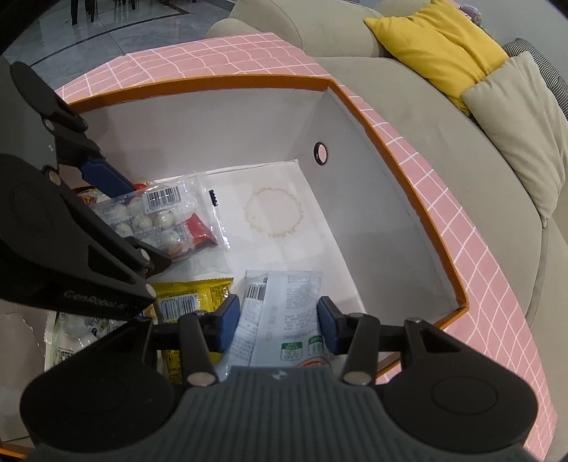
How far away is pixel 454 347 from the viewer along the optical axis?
65 millimetres

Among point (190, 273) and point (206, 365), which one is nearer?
point (206, 365)

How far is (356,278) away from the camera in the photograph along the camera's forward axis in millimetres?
236

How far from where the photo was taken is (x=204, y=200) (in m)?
0.184

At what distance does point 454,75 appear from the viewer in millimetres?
503

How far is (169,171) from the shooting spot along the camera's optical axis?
0.232 meters

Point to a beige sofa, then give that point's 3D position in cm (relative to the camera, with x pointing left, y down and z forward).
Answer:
(408, 92), at (-29.2, -33.5, 48.8)

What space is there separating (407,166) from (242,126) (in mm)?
260

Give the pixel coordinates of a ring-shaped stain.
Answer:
(273,213)

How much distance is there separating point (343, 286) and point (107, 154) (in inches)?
9.41

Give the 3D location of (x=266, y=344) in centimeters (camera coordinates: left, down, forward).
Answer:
(0.7, 5.0, 12.1)

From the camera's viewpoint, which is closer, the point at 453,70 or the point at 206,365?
the point at 206,365

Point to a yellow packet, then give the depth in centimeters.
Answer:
[191, 295], 18.9 centimeters

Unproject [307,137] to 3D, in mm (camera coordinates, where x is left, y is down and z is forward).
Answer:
(-27, -103, 254)

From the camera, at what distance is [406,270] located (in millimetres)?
176

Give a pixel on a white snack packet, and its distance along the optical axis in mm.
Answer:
(284, 312), 136 mm

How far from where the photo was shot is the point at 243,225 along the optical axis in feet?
0.791

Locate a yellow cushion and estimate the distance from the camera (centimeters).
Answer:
[437,46], 51.1 centimeters

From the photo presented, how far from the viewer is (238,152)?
0.248 meters

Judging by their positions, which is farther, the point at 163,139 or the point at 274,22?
the point at 274,22

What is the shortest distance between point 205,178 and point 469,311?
34.8 centimetres

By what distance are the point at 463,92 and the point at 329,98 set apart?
1.978 feet
